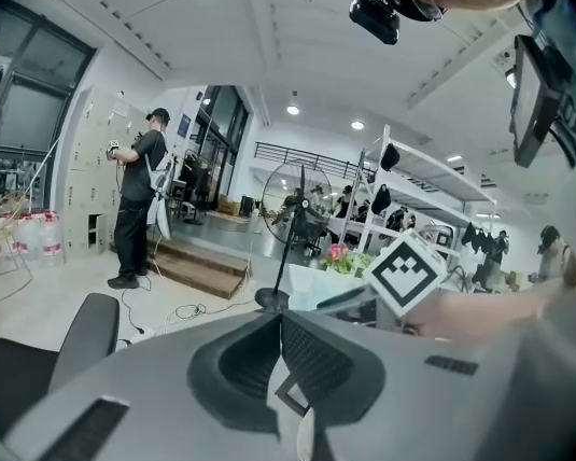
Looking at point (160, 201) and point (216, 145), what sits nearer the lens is point (160, 201).
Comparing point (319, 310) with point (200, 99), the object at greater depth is point (200, 99).
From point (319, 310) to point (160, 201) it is 63.0 inches.
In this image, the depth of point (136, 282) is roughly 42.9 inches.
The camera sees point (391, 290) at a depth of 5.9 inches.
